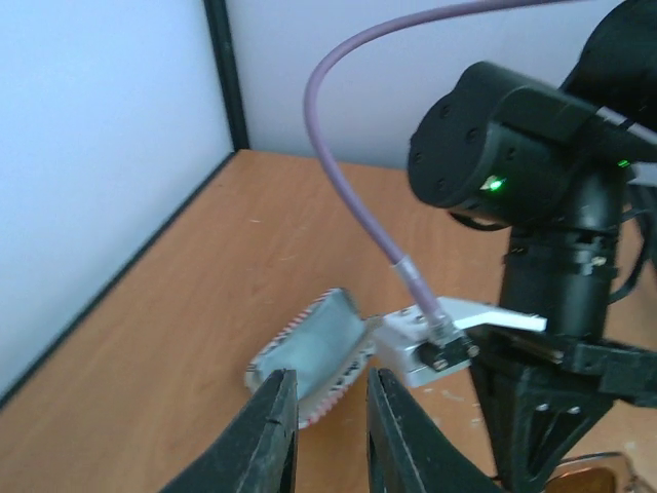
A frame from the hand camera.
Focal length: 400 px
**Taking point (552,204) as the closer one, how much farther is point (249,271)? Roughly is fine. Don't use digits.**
three hundred seventy-four millimetres

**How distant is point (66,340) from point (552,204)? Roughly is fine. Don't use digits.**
five hundred thirty-eight millimetres

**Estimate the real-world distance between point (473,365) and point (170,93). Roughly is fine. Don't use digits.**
six hundred twenty-two millimetres

